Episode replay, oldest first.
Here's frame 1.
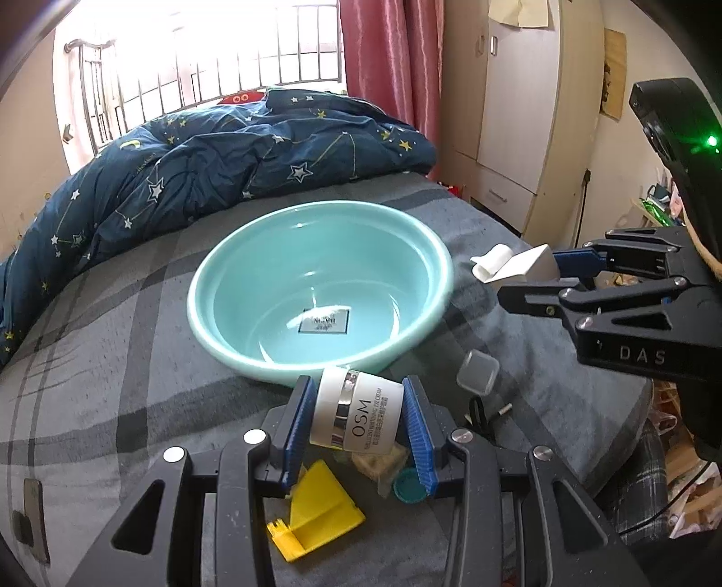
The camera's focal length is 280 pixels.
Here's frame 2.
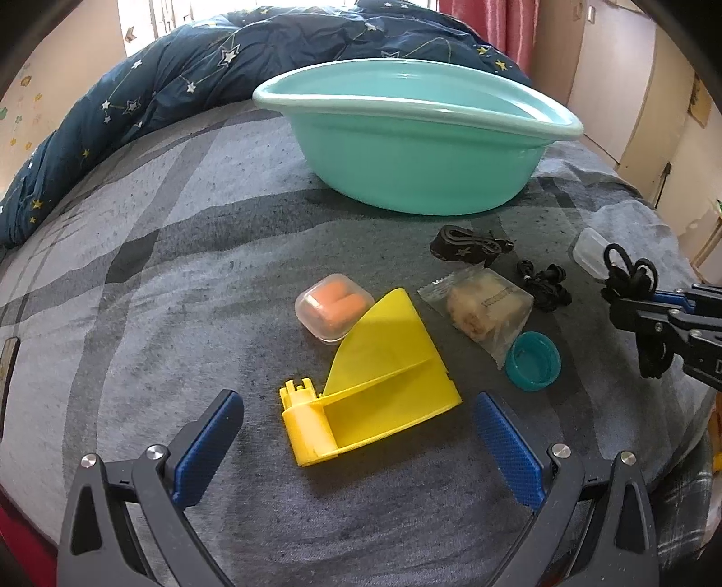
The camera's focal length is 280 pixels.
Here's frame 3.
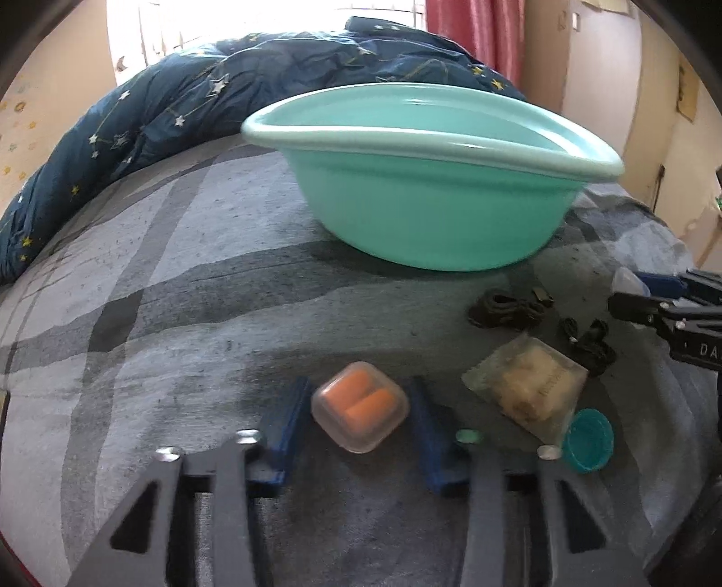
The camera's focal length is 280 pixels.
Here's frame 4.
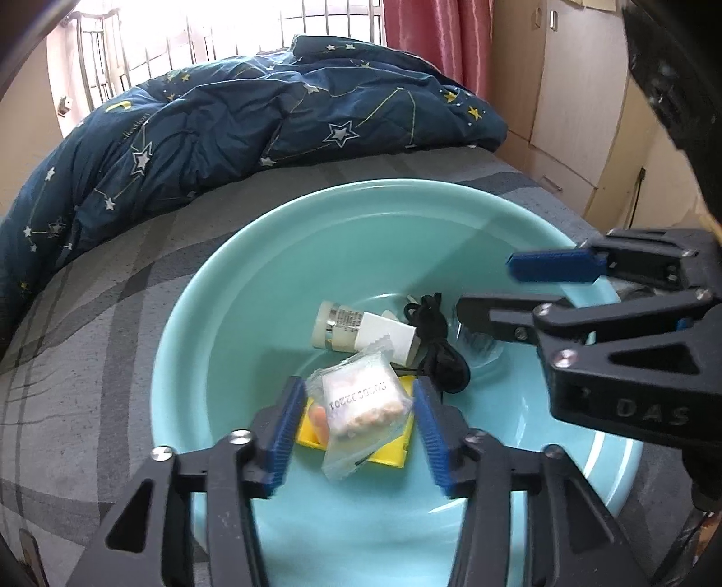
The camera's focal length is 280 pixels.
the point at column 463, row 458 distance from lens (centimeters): 7.0
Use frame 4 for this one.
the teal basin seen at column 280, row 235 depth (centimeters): 18.9
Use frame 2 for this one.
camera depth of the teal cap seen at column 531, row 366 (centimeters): 12.4
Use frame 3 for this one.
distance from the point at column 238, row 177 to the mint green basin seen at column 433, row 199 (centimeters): 27.3
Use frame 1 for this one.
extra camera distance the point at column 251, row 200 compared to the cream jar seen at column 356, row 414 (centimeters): 48.9
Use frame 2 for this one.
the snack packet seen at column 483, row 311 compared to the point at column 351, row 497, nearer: point at column 351, row 497
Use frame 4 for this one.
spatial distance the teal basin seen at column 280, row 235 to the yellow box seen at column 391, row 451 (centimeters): 16.5
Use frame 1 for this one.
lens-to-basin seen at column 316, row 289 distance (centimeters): 37.6
